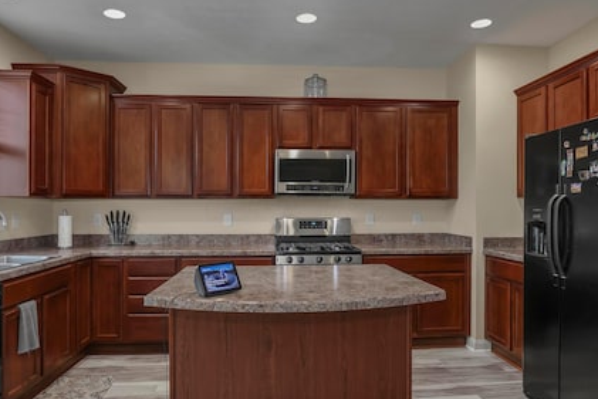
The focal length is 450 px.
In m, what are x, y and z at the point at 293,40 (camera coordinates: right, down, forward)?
(-0.05, -1.44, 4.08)

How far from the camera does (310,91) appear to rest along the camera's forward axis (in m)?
4.63

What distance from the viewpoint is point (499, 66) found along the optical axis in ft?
14.0

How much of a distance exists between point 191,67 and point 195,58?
0.19 meters

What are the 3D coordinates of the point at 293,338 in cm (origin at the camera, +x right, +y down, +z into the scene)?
(-3, 69, 220)

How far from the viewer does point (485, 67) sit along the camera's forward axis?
14.0 ft

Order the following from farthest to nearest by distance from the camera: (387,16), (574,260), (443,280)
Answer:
(443,280)
(387,16)
(574,260)

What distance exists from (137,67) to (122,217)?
1.59 meters

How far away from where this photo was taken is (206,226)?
15.5 feet

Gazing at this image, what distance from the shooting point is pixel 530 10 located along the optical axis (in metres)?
3.52

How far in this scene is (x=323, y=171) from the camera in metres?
4.45

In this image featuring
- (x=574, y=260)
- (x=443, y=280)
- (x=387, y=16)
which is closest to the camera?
(x=574, y=260)

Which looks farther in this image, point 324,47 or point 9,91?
point 324,47

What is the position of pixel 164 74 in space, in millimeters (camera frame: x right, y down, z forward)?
(-1423, -1317, 4721)

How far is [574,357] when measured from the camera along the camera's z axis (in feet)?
8.37

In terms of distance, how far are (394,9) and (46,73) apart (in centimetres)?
298

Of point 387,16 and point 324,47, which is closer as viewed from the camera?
point 387,16

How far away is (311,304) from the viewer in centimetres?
185

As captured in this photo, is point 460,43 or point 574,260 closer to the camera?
point 574,260

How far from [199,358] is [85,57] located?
144 inches

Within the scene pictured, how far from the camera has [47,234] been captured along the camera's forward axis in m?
4.47

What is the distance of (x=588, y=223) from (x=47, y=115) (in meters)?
4.08

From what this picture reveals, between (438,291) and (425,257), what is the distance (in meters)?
2.28
